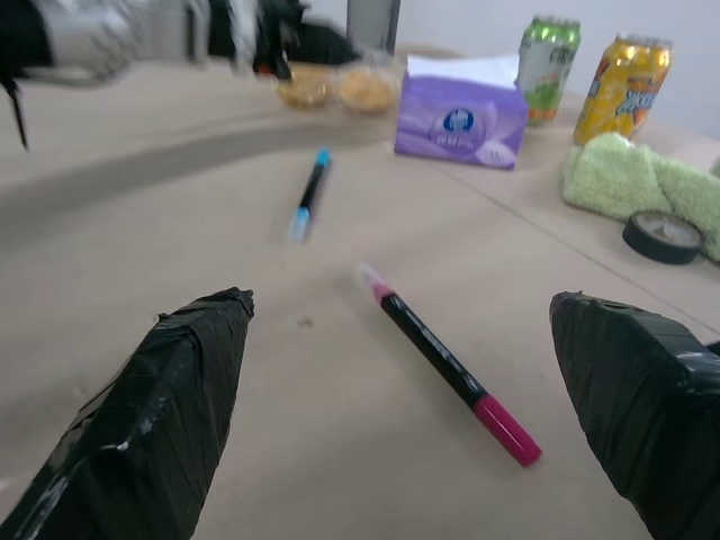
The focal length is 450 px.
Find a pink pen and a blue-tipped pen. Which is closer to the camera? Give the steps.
Pink pen: pixel (444, 360), depth ≈ 22.2 cm
Blue-tipped pen: pixel (309, 191), depth ≈ 34.2 cm
Compare the depths: 22.2 < 34.2
Answer: pink pen
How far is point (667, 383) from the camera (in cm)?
6.4
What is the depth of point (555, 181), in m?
0.403
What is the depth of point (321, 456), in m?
0.185
